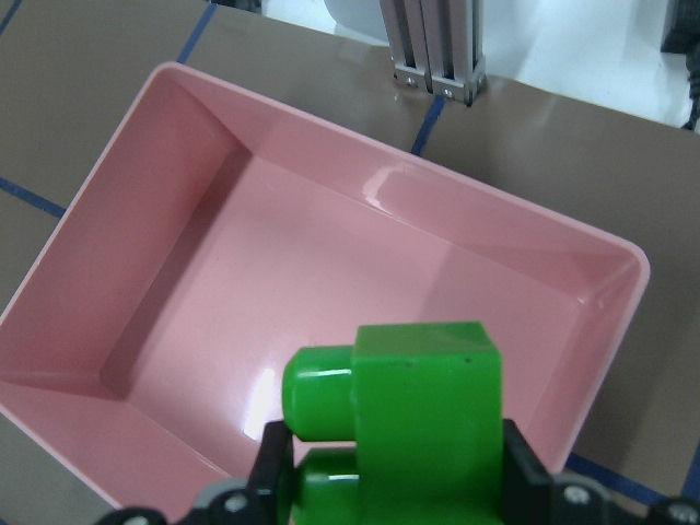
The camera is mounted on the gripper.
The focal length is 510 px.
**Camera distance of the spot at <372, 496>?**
14.1 cm

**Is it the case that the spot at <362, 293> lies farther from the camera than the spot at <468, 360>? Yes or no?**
yes

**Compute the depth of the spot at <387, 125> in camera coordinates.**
40.9 cm

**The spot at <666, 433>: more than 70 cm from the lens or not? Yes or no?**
no

